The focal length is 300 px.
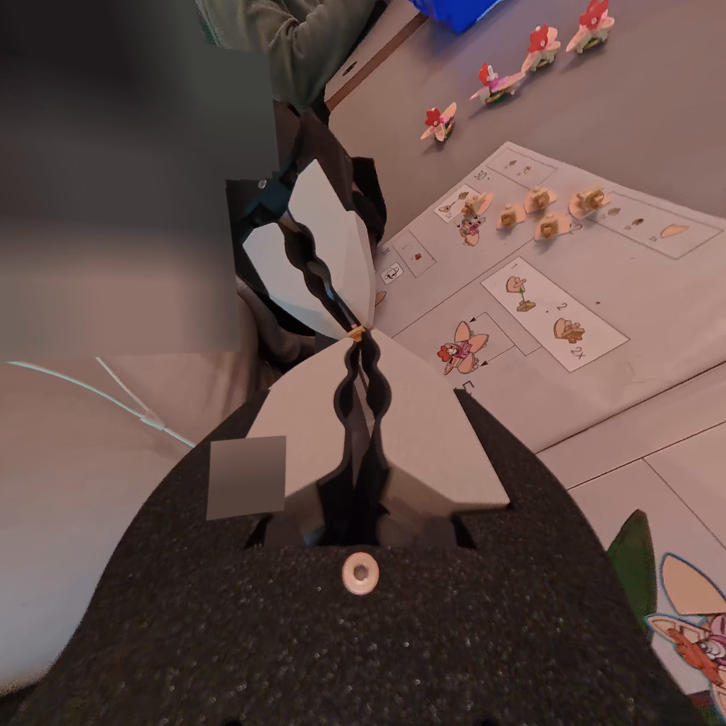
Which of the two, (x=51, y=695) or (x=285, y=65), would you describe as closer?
(x=51, y=695)

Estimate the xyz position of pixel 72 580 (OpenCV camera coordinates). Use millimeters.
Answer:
(-123, 92, 129)

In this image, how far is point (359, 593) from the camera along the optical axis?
0.05 m

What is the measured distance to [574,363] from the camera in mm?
128

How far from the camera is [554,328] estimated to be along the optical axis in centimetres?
14.0

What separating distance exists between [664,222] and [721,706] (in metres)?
0.16

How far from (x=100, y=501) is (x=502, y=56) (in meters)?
0.46

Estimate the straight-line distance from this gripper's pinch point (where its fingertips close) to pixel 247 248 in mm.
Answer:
94

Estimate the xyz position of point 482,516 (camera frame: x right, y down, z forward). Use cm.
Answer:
(2.4, 3.1, 6.2)

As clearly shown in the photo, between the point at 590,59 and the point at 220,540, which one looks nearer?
the point at 220,540

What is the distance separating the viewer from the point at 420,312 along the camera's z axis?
195mm

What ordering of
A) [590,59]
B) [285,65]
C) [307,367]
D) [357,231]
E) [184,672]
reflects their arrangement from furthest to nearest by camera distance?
[285,65]
[590,59]
[357,231]
[307,367]
[184,672]

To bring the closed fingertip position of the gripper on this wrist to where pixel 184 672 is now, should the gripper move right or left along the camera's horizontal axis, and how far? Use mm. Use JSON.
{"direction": "left", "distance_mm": 22}

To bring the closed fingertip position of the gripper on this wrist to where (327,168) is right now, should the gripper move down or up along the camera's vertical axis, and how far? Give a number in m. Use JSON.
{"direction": "up", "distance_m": 0.088}

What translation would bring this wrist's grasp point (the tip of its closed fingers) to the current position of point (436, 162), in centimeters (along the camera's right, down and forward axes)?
(6.6, -16.7, 12.7)

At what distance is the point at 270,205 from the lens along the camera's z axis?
0.587 feet

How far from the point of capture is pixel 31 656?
0.12 meters

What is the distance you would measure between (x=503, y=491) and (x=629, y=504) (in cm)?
6.8

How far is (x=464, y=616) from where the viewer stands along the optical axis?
45 millimetres

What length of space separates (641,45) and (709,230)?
16.8 centimetres

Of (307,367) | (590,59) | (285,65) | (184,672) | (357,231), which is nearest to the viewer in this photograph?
(184,672)

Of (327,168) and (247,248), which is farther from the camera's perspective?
(247,248)

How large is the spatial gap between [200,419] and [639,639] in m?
0.20

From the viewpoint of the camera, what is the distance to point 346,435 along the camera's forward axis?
7.9 centimetres

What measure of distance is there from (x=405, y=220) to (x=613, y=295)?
0.555 feet

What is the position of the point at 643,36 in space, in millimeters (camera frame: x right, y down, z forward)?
(180, -210, 196)

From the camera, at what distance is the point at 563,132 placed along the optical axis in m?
0.20
